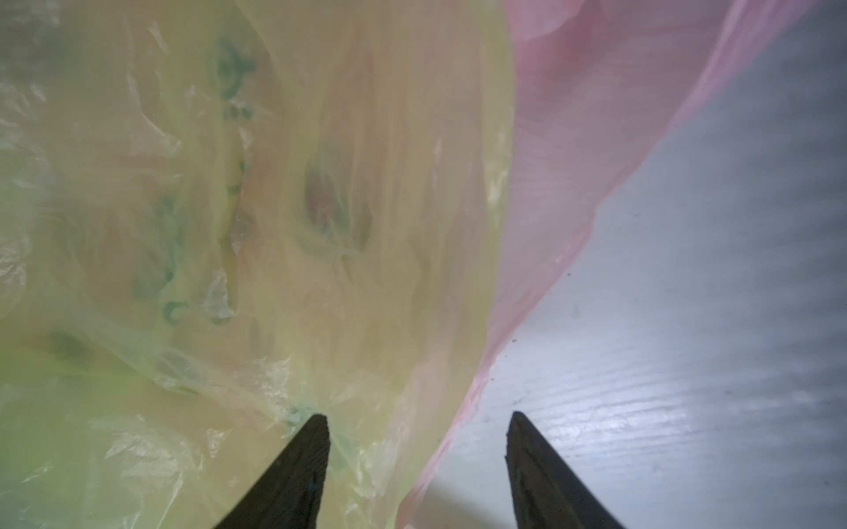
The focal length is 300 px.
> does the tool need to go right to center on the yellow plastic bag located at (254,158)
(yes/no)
no
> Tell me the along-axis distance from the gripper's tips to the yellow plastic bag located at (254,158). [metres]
The gripper's remaining advance to be level with the yellow plastic bag located at (254,158) is 0.065 m.
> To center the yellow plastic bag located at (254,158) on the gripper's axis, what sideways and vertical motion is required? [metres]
To center the yellow plastic bag located at (254,158) on the tool axis, the gripper moves 0.068 m to the left and 0.068 m up.
